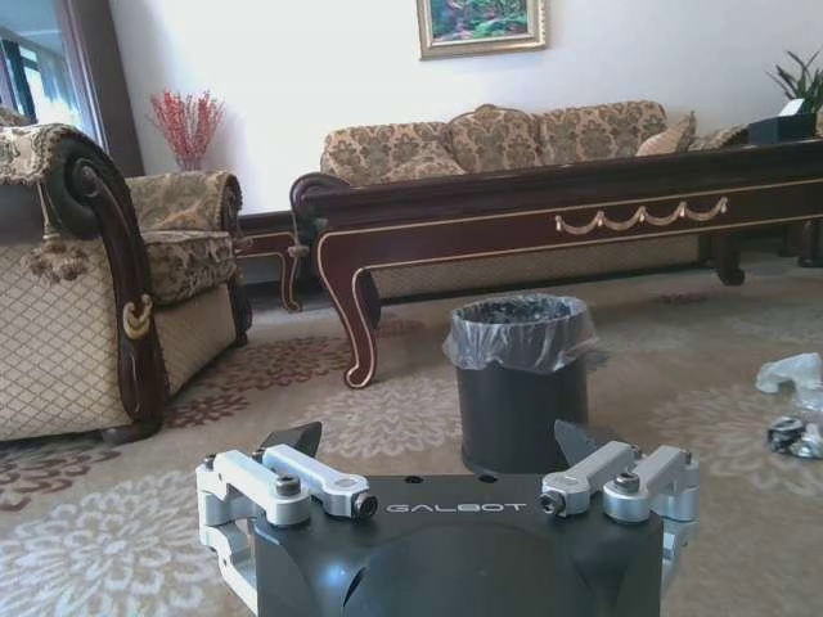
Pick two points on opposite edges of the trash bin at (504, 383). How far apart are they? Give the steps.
Physical size ≈ 19.7 cm
Edge pixels: (459, 385), (585, 382)
Apparent size = √((585 - 459)² + (385 - 382)²) = 126 px
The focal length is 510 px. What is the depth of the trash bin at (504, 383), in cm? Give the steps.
Distance = focal length · physical size / apparent size = 510 · 19.7 / 126 = 79.7 cm
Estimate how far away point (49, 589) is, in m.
0.663
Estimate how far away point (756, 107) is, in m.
3.283
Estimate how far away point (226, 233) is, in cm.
166.2
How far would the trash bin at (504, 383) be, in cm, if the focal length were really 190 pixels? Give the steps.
Distance = focal length · physical size / apparent size = 190 · 19.7 / 126 = 29.7 cm
